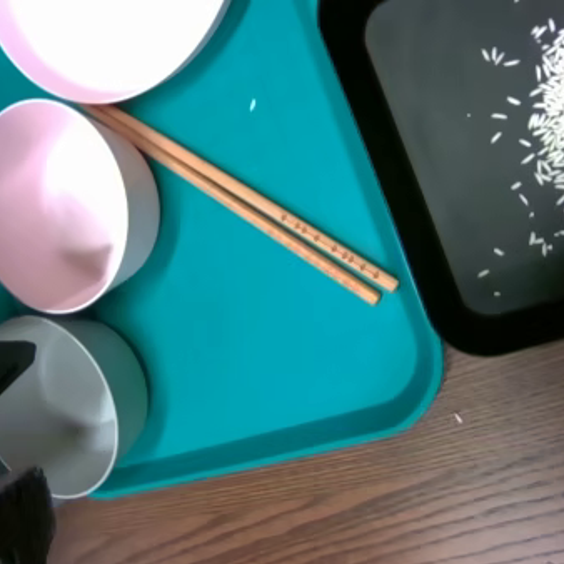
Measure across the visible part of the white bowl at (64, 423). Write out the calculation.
True span ~ 11.3 cm
Opposite edges: (59, 498), (69, 321)
Span in the image = sqrt((69 - 59)**2 + (498 - 321)**2) = 177 px
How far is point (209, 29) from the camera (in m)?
0.286
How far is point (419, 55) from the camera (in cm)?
26.1
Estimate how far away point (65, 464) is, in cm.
36.0
